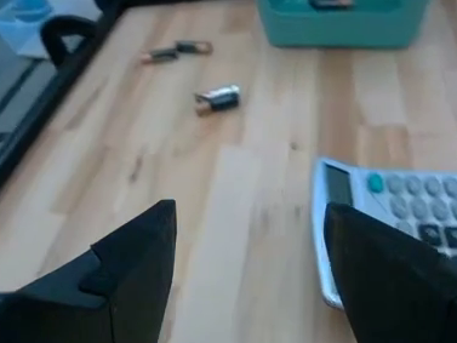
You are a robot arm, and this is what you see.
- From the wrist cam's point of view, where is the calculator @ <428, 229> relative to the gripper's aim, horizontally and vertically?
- Right 0.133 m, down 0.084 m.
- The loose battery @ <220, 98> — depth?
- Approx. 0.427 m.
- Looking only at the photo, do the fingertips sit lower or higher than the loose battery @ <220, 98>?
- Lower.
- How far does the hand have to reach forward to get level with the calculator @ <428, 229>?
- Approx. 0.137 m.
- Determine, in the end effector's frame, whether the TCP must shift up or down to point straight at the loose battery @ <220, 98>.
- Down.
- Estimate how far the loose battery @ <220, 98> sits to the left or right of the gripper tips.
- Left 0.009 m.
